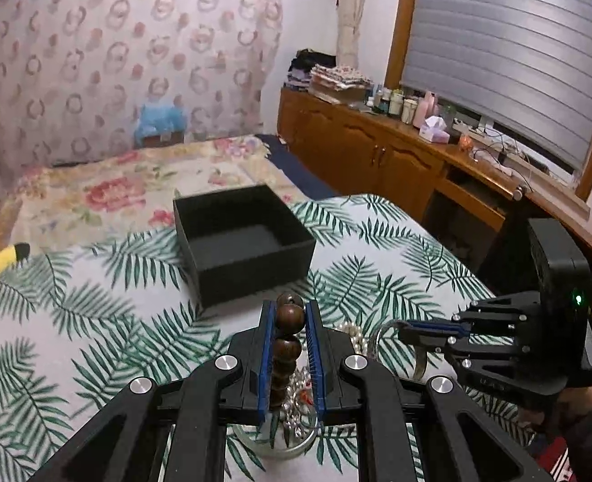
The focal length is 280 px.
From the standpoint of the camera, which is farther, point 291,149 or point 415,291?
point 291,149

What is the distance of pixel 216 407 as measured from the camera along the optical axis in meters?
0.061

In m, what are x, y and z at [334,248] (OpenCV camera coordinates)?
(0.053, 0.010, 0.379)

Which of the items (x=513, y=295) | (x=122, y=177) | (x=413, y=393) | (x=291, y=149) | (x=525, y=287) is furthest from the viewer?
(x=291, y=149)

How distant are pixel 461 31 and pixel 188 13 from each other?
5.941 feet

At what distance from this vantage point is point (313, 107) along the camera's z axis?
6.027 ft

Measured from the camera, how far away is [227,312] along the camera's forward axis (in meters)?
0.272

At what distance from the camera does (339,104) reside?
1.644 meters

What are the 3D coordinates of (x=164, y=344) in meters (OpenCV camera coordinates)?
(-0.122, 0.097, 0.228)

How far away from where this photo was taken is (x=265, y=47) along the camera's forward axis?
1.771 metres

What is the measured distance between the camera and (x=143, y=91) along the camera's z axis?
5.080 feet

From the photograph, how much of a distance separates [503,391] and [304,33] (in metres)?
2.482

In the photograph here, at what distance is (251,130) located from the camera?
213.1 centimetres

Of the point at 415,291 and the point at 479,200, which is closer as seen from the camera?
the point at 415,291

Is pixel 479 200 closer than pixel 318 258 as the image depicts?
No

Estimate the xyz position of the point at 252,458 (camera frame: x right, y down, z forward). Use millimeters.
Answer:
(-32, 167, 165)

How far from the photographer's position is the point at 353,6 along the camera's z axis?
1.543m

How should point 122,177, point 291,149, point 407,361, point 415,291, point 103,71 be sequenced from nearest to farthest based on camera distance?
point 407,361 < point 415,291 < point 122,177 < point 103,71 < point 291,149

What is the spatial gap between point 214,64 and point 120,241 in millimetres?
1916

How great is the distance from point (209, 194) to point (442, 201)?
1.328 meters

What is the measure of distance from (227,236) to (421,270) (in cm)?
27.4

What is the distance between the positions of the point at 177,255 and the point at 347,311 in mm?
212

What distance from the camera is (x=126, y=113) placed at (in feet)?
5.121
